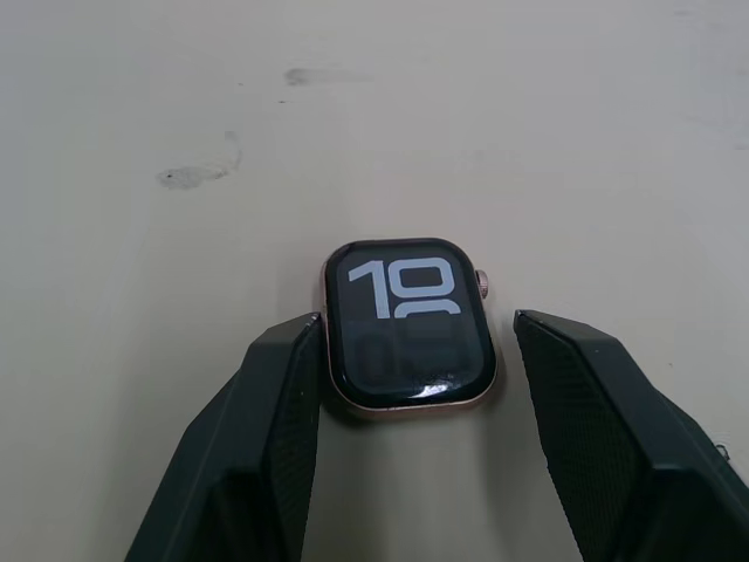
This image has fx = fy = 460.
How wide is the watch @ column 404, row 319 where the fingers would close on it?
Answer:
approximately 0.03 meters
